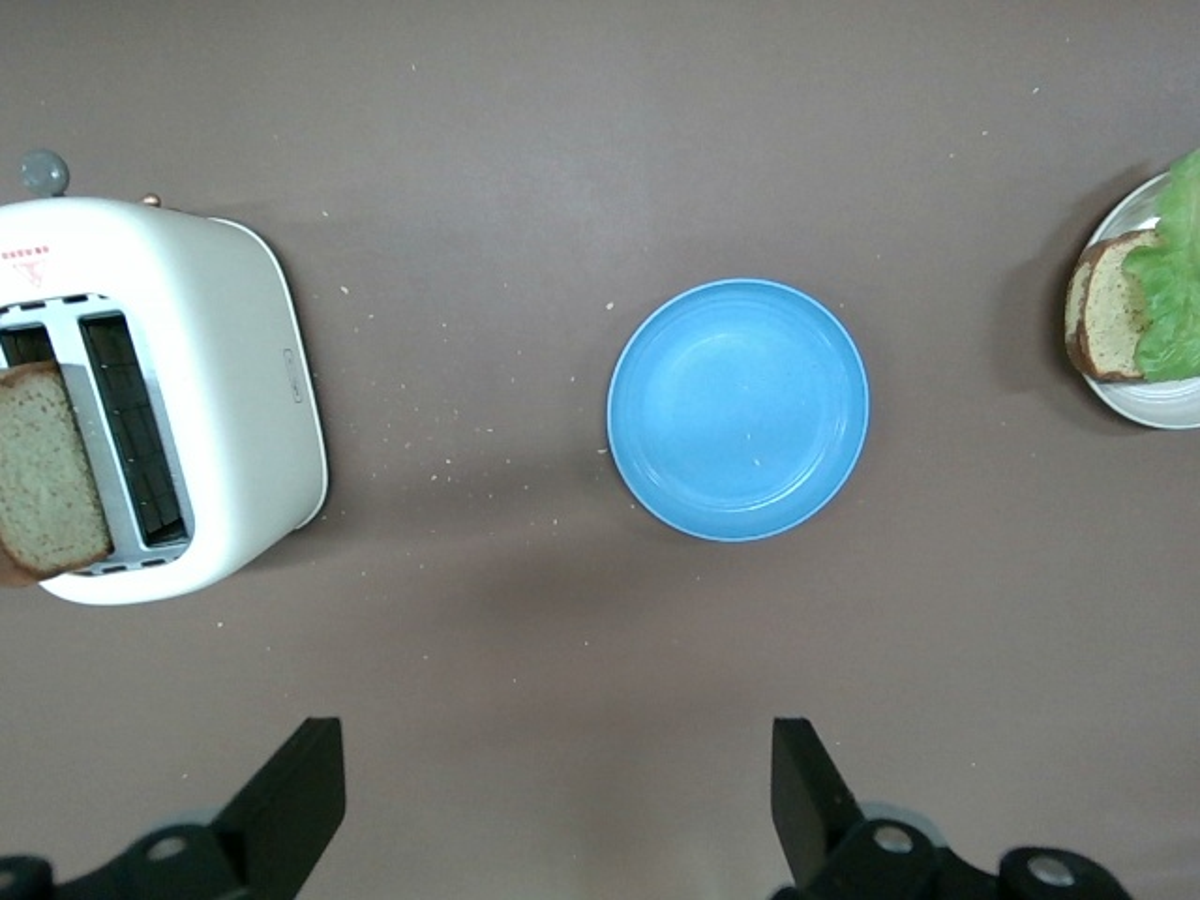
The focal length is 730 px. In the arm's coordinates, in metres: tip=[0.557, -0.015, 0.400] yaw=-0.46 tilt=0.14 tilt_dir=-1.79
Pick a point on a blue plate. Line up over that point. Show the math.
Blue plate: pixel (739, 398)
Spot straight below the gripper: (574, 419)
Error right in the picture ≈ 0.128 m
Error up in the picture ≈ 0.014 m
Picture right, in the arm's axes = (cos(yaw), sin(yaw)) = (cos(-0.46), sin(-0.46)) = (0.896, -0.444)
Picture up, in the arm's axes = (-sin(yaw), cos(yaw)) = (0.444, 0.896)
Move = error right × picture right + error up × picture up = 0.128 × (0.896, -0.444) + 0.014 × (0.444, 0.896) = (0.121, -0.044) m
Goal = tip + move = (0.557, -0.015) + (0.121, -0.044) = (0.678, -0.059) m
Length of the move = √(0.121² + (-0.044)²) = 0.129 m
Lined up to begin with (within 0.02 m)? 0.129 ≥ 0.02, so no
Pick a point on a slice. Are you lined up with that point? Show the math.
Slice: pixel (51, 514)
Spot straight below the gripper: (574, 419)
Error right in the picture ≈ -0.264 m
Error up in the picture ≈ -0.008 m
Picture right, in the arm's axes = (cos(yaw), sin(yaw)) = (cos(-0.46), sin(-0.46)) = (0.896, -0.444)
Picture up, in the arm's axes = (-sin(yaw), cos(yaw)) = (0.444, 0.896)
Move = error right × picture right + error up × picture up = -0.264 × (0.896, -0.444) + (-0.008) × (0.444, 0.896) = (-0.240, 0.110) m
Goal = tip + move = (0.557, -0.015) + (-0.240, 0.110) = (0.317, 0.095) m
Length of the move = √((-0.240)² + 0.110²) = 0.264 m
Lined up (within 0.02 m)? 0.264 ≥ 0.02, so no
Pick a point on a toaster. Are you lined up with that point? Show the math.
Toaster: pixel (160, 308)
Spot straight below the gripper: (574, 419)
Error right in the picture ≈ -0.213 m
Error up in the picture ≈ 0.092 m
Picture right, in the arm's axes = (cos(yaw), sin(yaw)) = (cos(-0.46), sin(-0.46)) = (0.896, -0.444)
Picture up, in the arm's axes = (-sin(yaw), cos(yaw)) = (0.444, 0.896)
Move = error right × picture right + error up × picture up = -0.213 × (0.896, -0.444) + 0.092 × (0.444, 0.896) = (-0.150, 0.177) m
Goal = tip + move = (0.557, -0.015) + (-0.150, 0.177) = (0.407, 0.162) m
Length of the move = √((-0.150)² + 0.177²) = 0.232 m
Lined up (within 0.02 m)? 0.232 ≥ 0.02, so no
